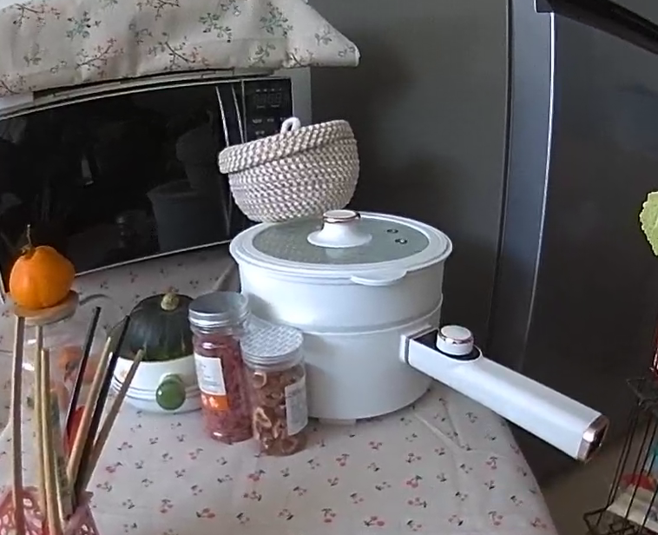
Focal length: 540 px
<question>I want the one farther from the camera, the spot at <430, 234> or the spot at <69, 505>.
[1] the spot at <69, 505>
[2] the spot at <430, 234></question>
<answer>[2] the spot at <430, 234></answer>
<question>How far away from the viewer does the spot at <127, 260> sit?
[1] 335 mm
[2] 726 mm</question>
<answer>[2] 726 mm</answer>
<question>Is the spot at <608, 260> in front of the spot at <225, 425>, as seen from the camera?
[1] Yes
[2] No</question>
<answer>[2] No</answer>
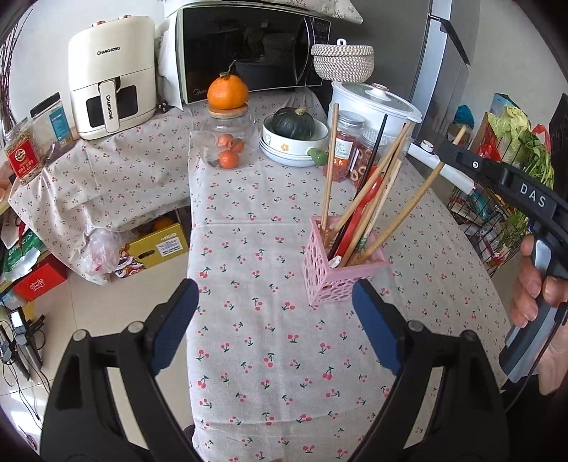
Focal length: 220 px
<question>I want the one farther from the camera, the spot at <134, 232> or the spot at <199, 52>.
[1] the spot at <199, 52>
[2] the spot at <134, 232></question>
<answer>[2] the spot at <134, 232></answer>
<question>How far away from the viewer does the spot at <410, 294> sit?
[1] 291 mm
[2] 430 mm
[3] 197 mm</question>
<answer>[1] 291 mm</answer>
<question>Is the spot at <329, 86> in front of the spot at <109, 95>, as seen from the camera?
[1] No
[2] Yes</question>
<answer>[1] No</answer>
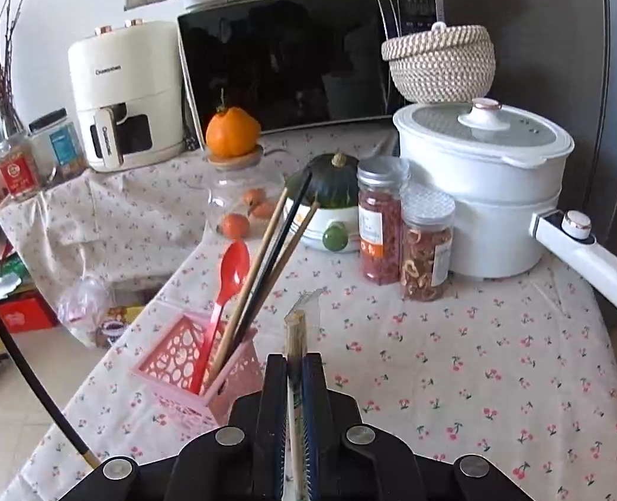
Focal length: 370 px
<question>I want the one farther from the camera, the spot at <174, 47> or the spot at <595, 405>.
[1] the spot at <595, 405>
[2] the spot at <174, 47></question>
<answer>[2] the spot at <174, 47></answer>
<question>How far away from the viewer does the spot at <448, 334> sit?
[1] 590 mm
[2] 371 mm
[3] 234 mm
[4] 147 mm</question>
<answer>[2] 371 mm</answer>
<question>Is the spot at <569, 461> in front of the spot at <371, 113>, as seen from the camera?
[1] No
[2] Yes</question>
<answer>[2] Yes</answer>
